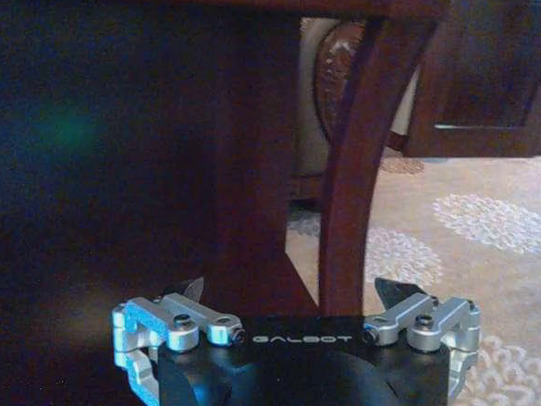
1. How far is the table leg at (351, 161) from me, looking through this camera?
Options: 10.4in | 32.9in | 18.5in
18.5in
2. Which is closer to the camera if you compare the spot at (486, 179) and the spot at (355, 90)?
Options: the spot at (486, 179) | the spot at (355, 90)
the spot at (355, 90)
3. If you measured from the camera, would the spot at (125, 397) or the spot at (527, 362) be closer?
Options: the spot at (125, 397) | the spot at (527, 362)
the spot at (125, 397)
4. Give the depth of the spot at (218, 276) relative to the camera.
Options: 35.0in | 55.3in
35.0in
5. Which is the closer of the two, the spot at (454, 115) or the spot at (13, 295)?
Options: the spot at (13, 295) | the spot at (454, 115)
the spot at (13, 295)
